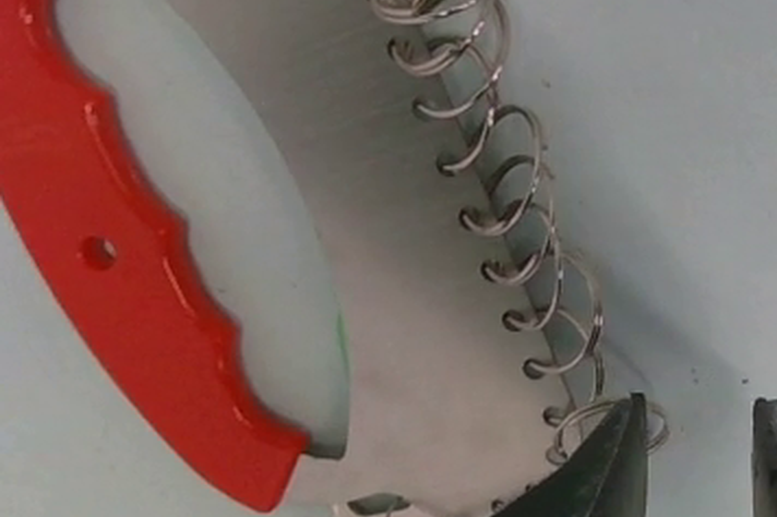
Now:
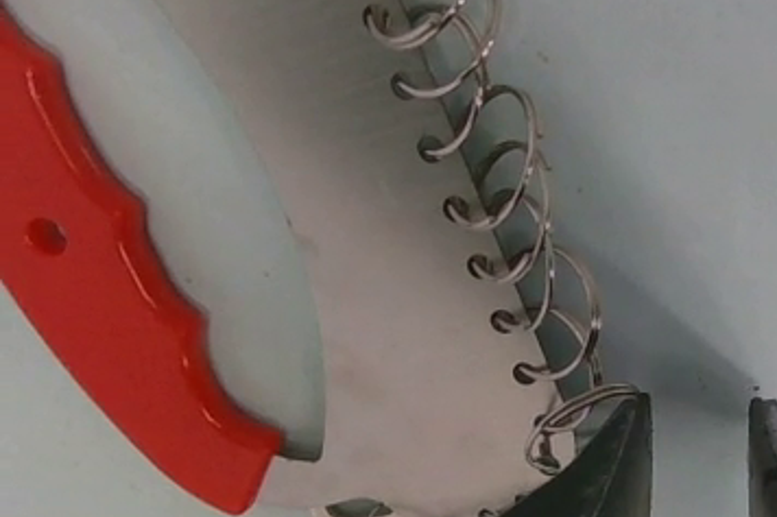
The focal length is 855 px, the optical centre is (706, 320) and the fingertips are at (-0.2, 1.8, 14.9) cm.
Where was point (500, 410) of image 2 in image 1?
[512, 405]
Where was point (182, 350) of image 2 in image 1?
[217, 355]
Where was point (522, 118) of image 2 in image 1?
[529, 136]
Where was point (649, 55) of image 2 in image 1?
[641, 78]
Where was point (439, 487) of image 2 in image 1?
[454, 480]
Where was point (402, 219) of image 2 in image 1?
[421, 230]
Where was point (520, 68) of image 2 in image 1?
[526, 91]
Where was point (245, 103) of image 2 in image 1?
[280, 128]
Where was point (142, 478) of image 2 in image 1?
[176, 479]
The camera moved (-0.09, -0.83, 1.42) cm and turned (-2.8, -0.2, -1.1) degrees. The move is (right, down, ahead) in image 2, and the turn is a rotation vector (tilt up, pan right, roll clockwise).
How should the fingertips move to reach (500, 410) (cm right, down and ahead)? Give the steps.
Match in image 1: (512, 405)
Lens distortion: small
Without the rotation = (512, 405) rotated by (2.8, 0.2, 1.1) degrees = (515, 359)
Shift in y = 359 - 410 = -51 px
Pixels from centre = 359 - 320 = 39 px
Depth = (focal length * move down - pixels from centre * move ahead) / shift = (855 * (-0.83) - 39 * 1.42) / (-51) = (-709.65 - 55.38) / (-51) = -765.03 / (-51) = 15.0 cm
Right of the camera = (x - centre x) * depth / focal length = (500 - 706) * 15.0 / 855 = -3.6 cm
Down from the camera = (y - centre y) * depth / focal length = (410 - 320) * 15.0 / 855 = 1.6 cm
From the fingertips = (right, down, depth) - fingertips = (-3.6, 1.6, 15.0) - (-0.2, 1.8, 14.9) = (-3.4, -0.2, 0.1) cm
Would closing now pinch that exact spot? maybe
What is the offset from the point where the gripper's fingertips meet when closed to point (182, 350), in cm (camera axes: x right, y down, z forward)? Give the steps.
Match in image 1: (217, 355)
Lens distortion: small
Without the rotation = (217, 355) rotated by (2.8, 0.2, 1.1) degrees = (221, 304)
Shift in y = 304 - 350 = -46 px
Pixels from centre = 304 - 320 = -16 px
Depth = (focal length * move down - pixels from centre * move ahead) / shift = (855 * (-0.83) - (-16) * 1.42) / (-46) = (-709.65 - (-22.72)) / (-46) = -686.93 / (-46) = 14.9 cm
Right of the camera = (x - centre x) * depth / focal length = (182 - 706) * 14.9 / 855 = -9.1 cm
Down from the camera = (y - centre y) * depth / focal length = (350 - 320) * 14.9 / 855 = 0.5 cm
From the fingertips = (right, down, depth) - fingertips = (-9.1, 0.5, 14.9) - (-0.2, 1.8, 14.9) = (-8.9, -1.3, 0.0) cm
Would closing now pinch that exact spot? no
